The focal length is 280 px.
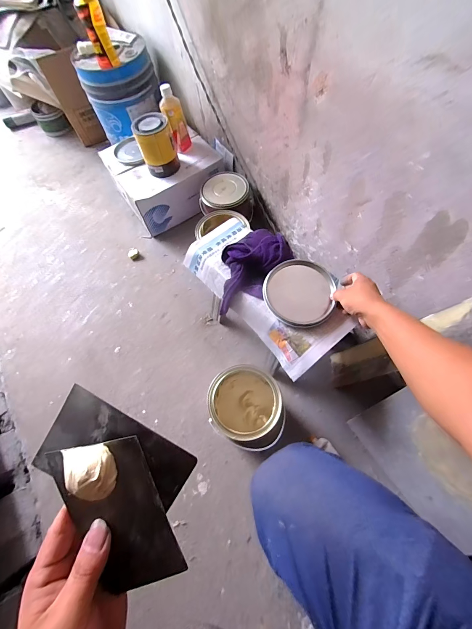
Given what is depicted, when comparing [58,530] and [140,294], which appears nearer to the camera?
[58,530]

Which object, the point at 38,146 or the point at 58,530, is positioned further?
the point at 38,146

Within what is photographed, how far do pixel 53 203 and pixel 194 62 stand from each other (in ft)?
2.549

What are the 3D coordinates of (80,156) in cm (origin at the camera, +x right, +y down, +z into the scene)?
(-71.9, -73.2, 130.8)

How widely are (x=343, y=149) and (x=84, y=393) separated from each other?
0.607 metres

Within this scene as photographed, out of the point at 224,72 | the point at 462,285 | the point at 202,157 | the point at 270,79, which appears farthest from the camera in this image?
the point at 202,157

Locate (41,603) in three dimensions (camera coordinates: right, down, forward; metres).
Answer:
(-0.144, 0.213, 0.208)

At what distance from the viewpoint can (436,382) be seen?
355 mm

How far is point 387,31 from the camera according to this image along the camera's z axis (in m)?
0.390

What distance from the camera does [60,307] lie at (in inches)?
36.92

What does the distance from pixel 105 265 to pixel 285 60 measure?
0.799 meters

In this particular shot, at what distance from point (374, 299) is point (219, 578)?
654 mm

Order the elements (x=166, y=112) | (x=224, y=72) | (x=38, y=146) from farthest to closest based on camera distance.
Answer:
(x=38, y=146) → (x=166, y=112) → (x=224, y=72)

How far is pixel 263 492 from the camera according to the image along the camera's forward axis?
1.401 ft

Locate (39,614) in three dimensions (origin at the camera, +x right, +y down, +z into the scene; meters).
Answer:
(-0.143, 0.218, 0.206)

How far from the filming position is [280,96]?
62.8 centimetres

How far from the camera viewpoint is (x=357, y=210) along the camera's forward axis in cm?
60.6

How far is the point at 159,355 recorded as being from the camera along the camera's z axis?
32.80 inches

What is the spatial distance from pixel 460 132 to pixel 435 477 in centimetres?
61.2

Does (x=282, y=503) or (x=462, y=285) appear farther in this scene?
(x=462, y=285)

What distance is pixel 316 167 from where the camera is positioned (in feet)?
2.111

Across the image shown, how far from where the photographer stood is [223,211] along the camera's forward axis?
0.870 meters

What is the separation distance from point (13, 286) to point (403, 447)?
128.1 cm
